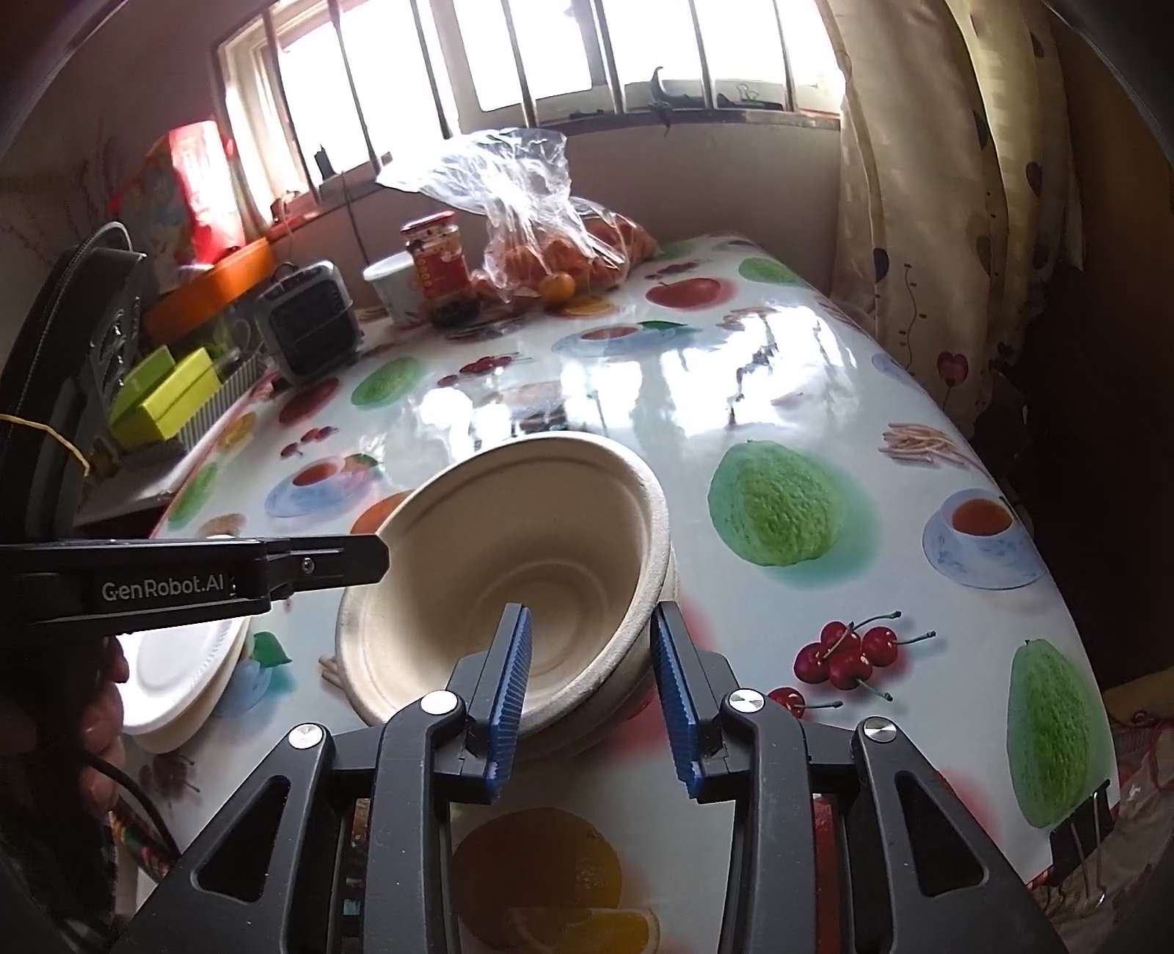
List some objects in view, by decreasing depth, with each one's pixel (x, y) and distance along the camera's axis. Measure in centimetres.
- white cup: [394, 279]; 47.7 cm
- clear plastic bag: [519, 179]; 45.8 cm
- glass jar: [434, 243]; 42.1 cm

